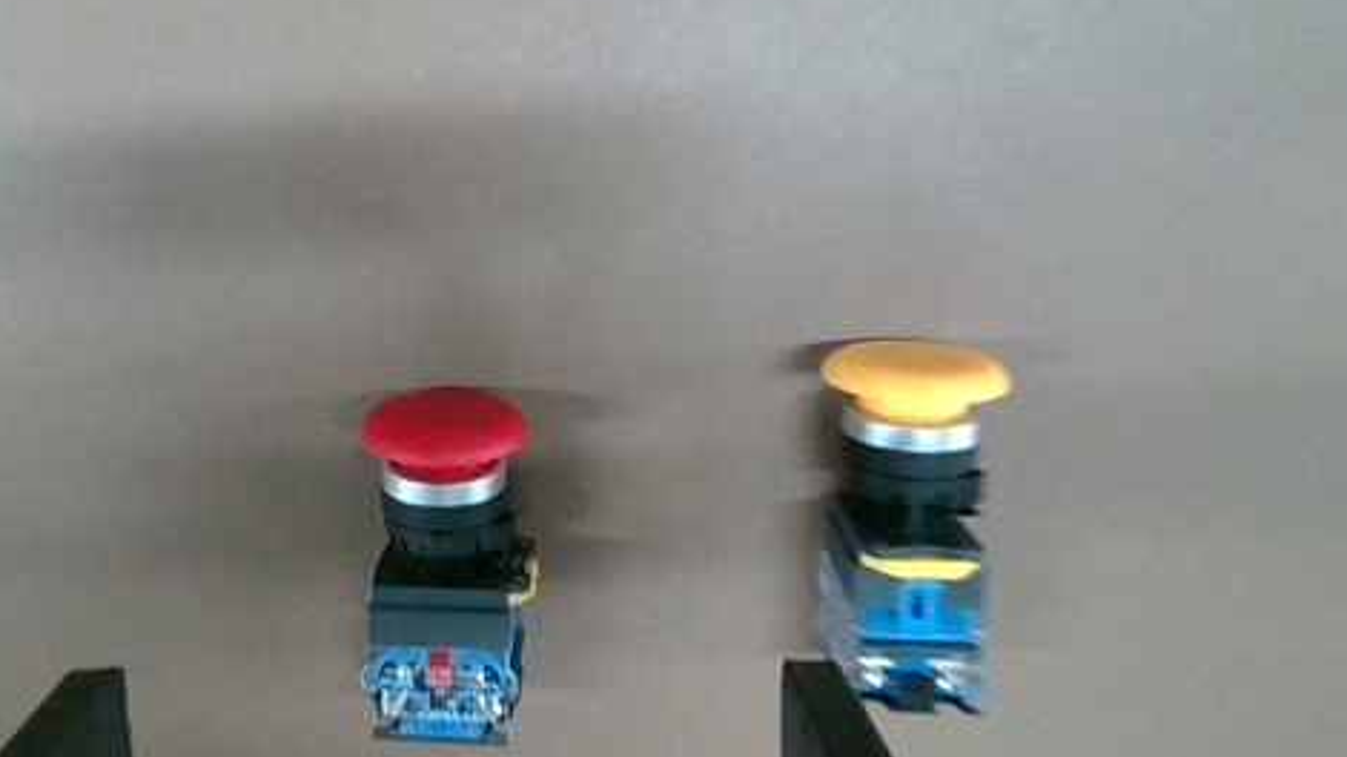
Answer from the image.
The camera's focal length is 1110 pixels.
* **the yellow-capped button at x=901, y=382 maximum length (millimetres):** 36
* **the yellow-capped button at x=901, y=382 distance to camera (millimetres):** 233
